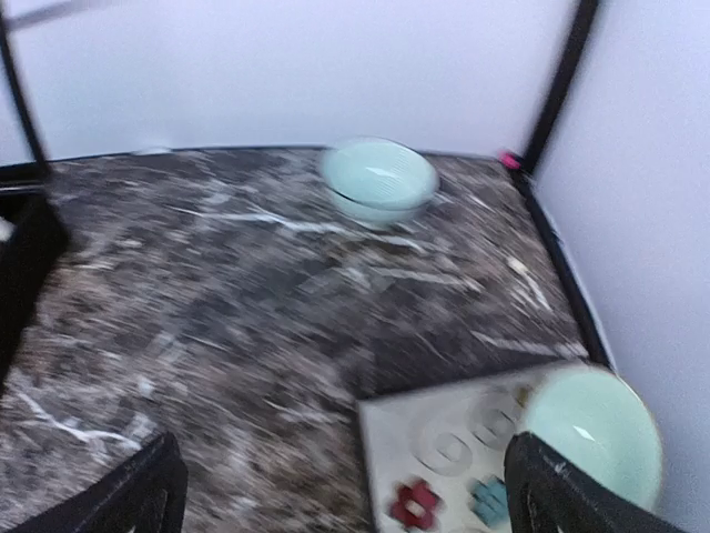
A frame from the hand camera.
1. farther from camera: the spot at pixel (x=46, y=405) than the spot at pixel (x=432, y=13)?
no
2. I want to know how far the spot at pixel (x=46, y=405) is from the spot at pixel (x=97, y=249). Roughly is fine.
177 millimetres
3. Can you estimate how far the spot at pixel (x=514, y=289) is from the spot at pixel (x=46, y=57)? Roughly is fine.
650 millimetres
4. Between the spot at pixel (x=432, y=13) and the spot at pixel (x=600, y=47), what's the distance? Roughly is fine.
219 millimetres
